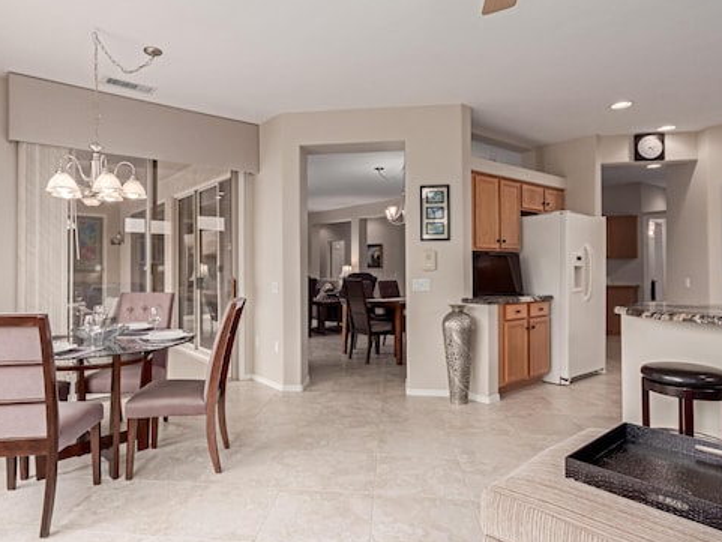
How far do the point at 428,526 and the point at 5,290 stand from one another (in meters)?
3.41

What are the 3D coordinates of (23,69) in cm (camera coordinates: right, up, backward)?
(-250, 149, -327)

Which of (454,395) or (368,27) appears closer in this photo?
(368,27)

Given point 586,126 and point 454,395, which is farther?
point 586,126

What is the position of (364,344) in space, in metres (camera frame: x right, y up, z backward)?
(0.03, -1.11, -7.29)

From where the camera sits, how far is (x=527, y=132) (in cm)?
530

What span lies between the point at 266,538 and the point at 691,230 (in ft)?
18.4

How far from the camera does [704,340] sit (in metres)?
2.82

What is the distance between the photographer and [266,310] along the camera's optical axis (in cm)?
471

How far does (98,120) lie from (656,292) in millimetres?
8593

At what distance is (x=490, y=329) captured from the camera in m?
4.18

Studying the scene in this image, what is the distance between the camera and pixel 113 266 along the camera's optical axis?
406 centimetres

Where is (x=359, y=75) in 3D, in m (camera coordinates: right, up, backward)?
(-0.02, 1.50, -3.58)

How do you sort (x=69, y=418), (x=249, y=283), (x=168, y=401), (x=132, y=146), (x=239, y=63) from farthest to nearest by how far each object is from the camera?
1. (x=249, y=283)
2. (x=132, y=146)
3. (x=239, y=63)
4. (x=168, y=401)
5. (x=69, y=418)

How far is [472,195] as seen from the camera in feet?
15.0

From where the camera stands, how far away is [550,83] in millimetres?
3869

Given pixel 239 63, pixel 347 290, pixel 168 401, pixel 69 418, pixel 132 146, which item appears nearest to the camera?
pixel 69 418

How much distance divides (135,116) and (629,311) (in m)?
4.03

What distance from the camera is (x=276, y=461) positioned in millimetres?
2868

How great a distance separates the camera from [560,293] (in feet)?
15.9

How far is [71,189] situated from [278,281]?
2.08 m

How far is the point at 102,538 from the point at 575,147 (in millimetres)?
5686

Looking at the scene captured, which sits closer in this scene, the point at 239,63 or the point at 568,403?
the point at 239,63
